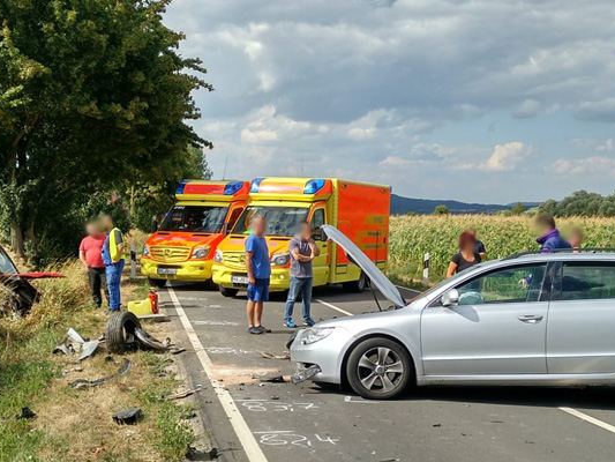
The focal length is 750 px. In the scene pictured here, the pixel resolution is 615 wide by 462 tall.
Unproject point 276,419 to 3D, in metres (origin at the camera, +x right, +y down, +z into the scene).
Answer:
(-0.29, 1.76, 7.01)

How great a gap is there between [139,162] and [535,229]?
1612cm

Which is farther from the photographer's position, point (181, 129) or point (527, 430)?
point (181, 129)

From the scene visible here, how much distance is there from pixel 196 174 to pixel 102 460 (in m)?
55.1

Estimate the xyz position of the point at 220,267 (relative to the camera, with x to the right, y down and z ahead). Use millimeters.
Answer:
(-2021, 850, 17568)

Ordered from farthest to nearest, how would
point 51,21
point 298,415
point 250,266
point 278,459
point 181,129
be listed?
point 181,129
point 51,21
point 250,266
point 298,415
point 278,459

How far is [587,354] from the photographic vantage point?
736 centimetres

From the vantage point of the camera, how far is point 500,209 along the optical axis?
33.0 metres

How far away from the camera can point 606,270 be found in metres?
7.67

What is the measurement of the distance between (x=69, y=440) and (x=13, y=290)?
705cm

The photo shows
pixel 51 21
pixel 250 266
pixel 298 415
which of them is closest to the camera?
pixel 298 415

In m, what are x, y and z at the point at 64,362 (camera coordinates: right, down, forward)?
(-3.07, 1.65, 9.49)

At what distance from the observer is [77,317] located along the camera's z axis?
13080 mm

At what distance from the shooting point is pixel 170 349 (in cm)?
1047

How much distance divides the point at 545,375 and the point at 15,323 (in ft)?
25.8

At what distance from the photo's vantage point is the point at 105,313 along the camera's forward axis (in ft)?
45.5

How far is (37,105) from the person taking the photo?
1963 cm

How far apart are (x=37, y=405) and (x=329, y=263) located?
1140cm

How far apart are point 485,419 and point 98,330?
6904 mm

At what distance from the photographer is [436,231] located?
27.9 metres

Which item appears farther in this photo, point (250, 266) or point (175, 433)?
point (250, 266)

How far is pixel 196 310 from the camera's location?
605 inches

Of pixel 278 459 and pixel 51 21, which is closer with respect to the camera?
pixel 278 459
